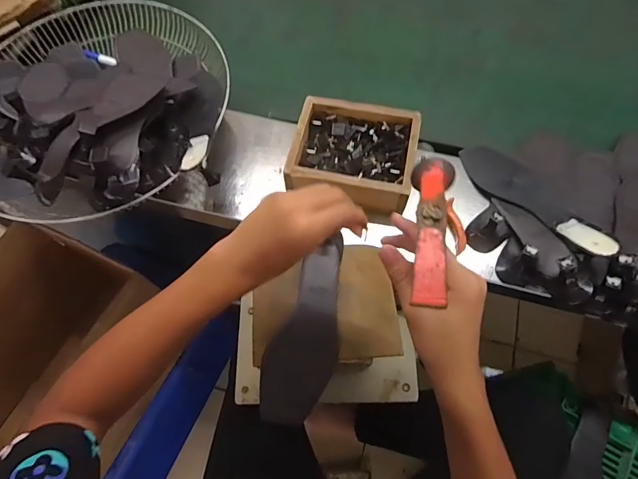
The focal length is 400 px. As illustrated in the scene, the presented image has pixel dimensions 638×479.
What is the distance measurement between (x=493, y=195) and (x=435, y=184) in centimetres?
31.8

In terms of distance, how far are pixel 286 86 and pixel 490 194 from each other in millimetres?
414

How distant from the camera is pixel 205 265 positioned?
377 mm

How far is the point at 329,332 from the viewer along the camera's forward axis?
0.493m

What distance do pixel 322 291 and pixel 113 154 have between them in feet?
1.029

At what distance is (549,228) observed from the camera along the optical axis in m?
0.540

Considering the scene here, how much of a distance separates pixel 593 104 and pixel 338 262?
0.604 meters

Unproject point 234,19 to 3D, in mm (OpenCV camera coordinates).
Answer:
(-173, -448, 806)

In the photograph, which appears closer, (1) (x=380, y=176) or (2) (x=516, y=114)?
(1) (x=380, y=176)

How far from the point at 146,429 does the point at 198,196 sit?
70.7 centimetres

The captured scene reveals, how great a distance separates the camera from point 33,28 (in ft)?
2.262

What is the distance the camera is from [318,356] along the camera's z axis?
0.487m

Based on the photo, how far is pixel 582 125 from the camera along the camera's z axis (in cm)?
69.0

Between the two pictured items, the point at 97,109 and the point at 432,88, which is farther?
the point at 432,88

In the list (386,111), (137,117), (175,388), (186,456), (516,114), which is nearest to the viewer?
(137,117)

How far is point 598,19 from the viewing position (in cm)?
87.2

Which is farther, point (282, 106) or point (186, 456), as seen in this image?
point (186, 456)

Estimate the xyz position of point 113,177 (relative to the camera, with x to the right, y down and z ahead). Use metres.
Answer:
(-0.256, -0.076, 0.492)

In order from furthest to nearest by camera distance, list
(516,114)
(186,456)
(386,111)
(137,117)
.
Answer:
(186,456), (516,114), (386,111), (137,117)

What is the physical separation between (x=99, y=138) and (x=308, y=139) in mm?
288

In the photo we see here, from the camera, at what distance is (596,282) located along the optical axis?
50.5cm

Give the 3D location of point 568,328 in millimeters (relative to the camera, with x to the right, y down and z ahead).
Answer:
(844, 301, 1337)

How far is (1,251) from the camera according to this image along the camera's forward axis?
2.513 ft
